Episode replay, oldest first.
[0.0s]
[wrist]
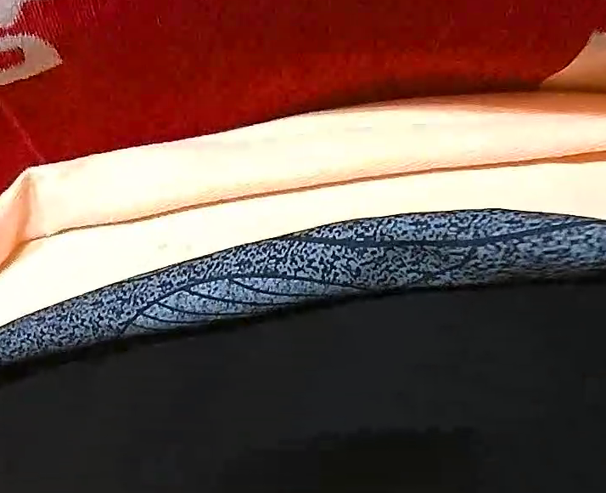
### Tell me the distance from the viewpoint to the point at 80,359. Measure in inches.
7 inches

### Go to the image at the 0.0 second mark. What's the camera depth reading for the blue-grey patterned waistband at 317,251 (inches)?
6 inches

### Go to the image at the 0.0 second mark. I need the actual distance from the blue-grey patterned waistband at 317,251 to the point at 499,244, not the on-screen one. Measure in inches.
2 inches

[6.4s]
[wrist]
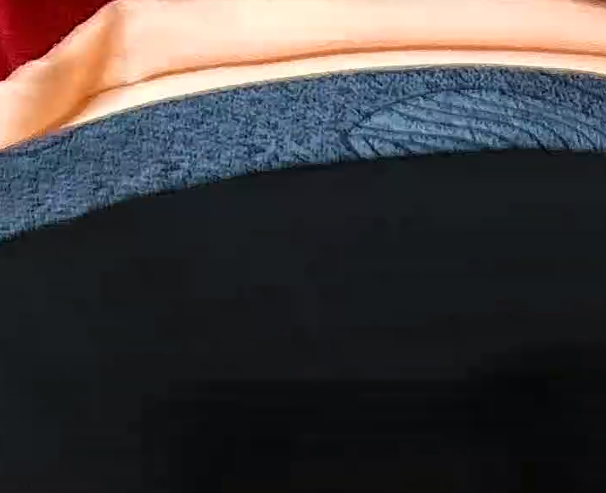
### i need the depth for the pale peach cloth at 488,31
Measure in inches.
6 inches

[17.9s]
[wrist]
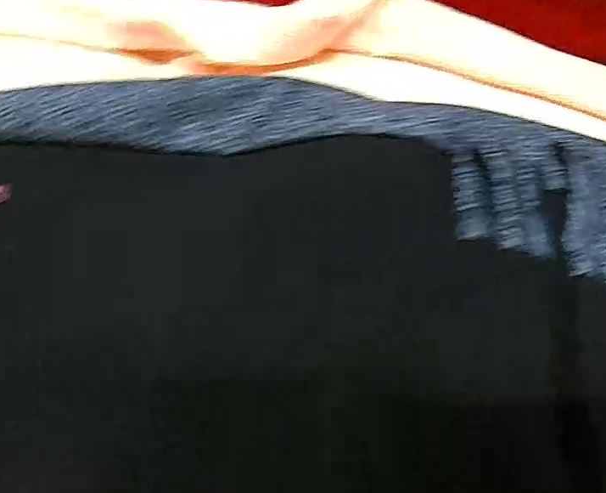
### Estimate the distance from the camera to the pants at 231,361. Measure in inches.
7 inches

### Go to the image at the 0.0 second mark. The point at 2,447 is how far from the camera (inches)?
6 inches

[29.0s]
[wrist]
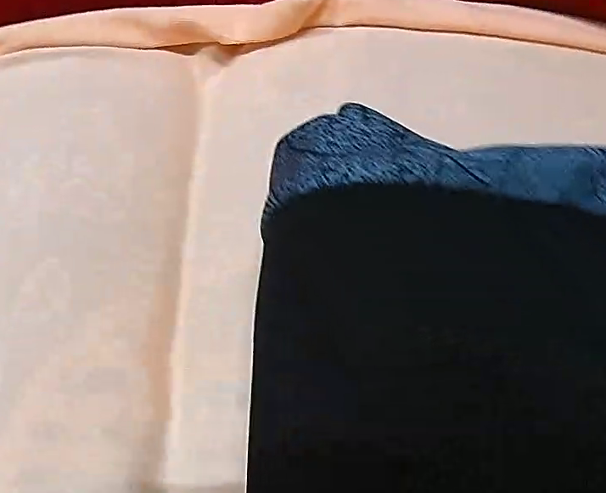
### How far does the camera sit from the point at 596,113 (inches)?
13 inches

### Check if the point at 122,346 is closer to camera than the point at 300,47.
yes

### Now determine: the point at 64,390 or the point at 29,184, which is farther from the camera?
the point at 29,184

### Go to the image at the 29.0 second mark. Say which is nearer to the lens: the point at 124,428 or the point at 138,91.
the point at 124,428

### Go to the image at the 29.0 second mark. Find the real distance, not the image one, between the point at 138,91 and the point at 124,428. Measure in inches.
9 inches

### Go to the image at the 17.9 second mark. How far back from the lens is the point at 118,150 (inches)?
8 inches

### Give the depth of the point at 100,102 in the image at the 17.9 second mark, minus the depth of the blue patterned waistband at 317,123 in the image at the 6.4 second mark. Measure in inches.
3 inches

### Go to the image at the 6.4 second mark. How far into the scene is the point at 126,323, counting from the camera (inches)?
6 inches

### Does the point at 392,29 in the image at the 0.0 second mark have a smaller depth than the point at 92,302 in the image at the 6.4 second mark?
no

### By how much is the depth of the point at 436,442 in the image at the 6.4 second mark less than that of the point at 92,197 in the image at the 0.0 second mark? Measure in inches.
4 inches

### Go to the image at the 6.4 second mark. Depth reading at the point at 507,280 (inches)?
5 inches

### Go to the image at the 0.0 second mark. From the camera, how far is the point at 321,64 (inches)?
8 inches

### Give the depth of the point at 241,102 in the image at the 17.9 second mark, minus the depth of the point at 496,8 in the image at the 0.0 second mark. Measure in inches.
2 inches

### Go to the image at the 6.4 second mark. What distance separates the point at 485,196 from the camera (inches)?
6 inches

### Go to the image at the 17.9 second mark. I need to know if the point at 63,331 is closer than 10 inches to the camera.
yes

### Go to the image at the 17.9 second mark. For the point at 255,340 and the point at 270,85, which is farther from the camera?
the point at 270,85

